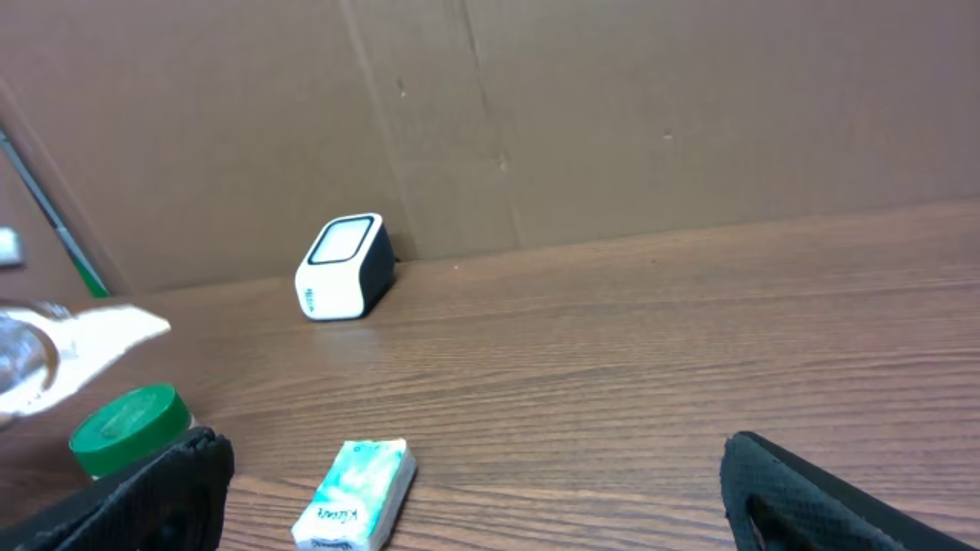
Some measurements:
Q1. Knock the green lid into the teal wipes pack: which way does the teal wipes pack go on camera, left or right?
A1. right

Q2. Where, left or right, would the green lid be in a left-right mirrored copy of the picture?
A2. right

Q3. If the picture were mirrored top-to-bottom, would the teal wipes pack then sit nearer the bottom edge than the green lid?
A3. no

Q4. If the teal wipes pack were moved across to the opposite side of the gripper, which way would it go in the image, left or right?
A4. right

